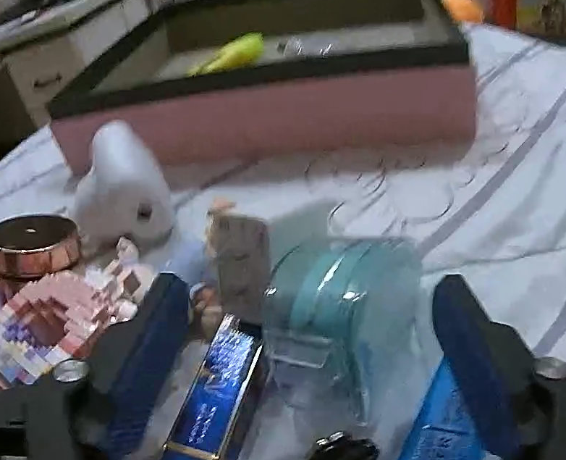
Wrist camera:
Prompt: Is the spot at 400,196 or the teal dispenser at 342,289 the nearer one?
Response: the teal dispenser at 342,289

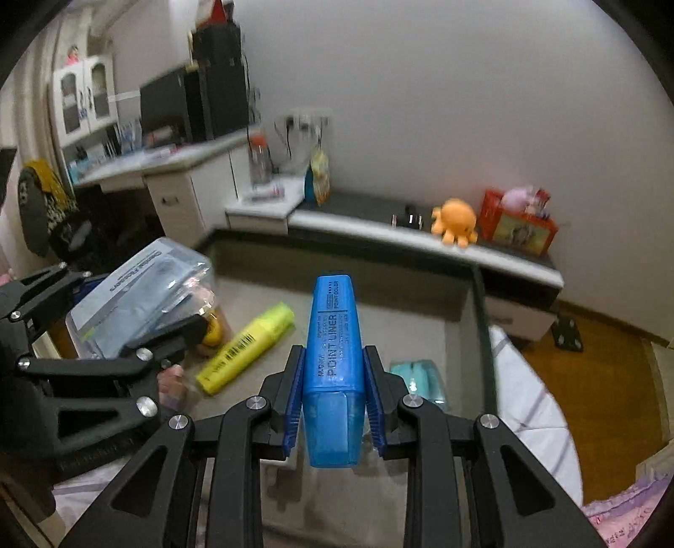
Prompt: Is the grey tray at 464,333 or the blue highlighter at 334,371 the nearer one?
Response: the blue highlighter

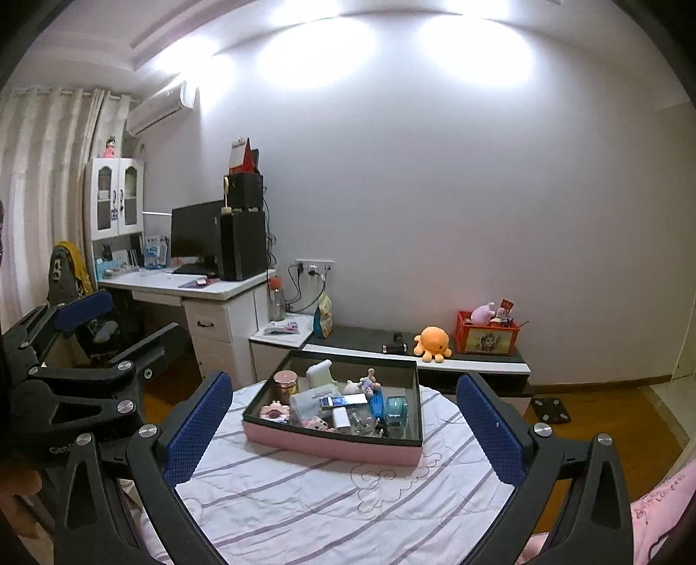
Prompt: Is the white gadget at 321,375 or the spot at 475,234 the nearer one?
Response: the white gadget at 321,375

